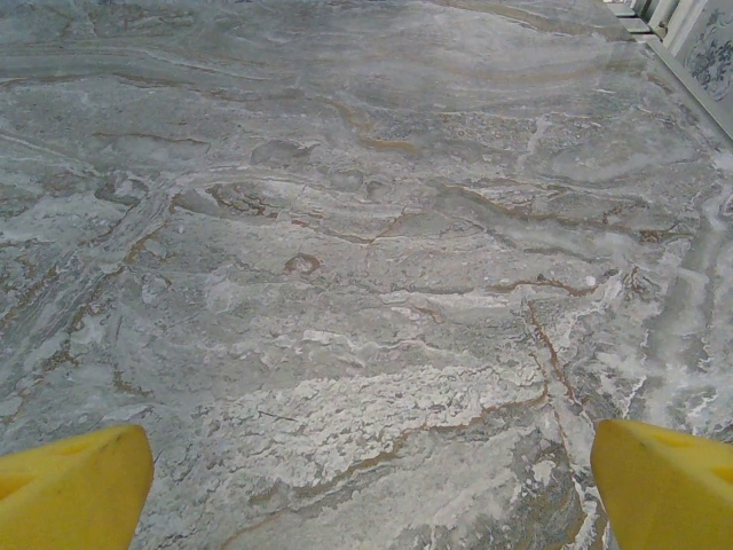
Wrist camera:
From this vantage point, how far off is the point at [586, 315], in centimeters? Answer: 18 cm.
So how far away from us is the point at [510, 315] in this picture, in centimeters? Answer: 18 cm.
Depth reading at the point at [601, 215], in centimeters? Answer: 22 cm.
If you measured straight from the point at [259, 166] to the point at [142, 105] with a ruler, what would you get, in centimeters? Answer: 9 cm.
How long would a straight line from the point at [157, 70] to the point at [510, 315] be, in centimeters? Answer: 27 cm.
